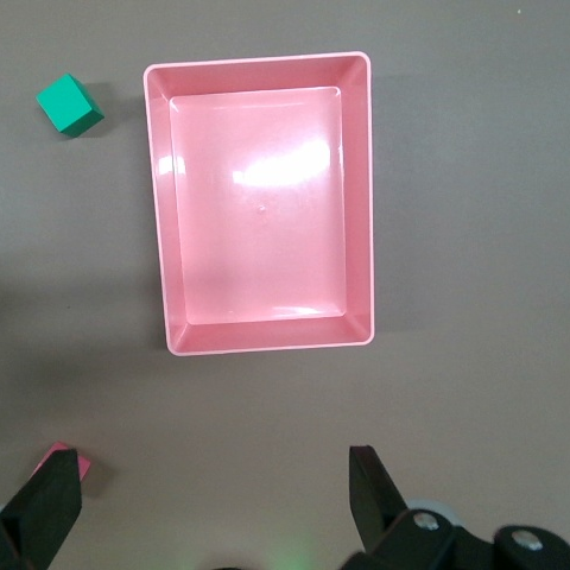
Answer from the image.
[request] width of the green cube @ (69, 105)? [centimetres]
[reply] 5.6 centimetres
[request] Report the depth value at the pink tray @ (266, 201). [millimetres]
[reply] 602 millimetres
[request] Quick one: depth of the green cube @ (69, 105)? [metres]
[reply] 0.536 metres
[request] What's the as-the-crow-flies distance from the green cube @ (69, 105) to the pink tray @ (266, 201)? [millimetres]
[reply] 264 millimetres
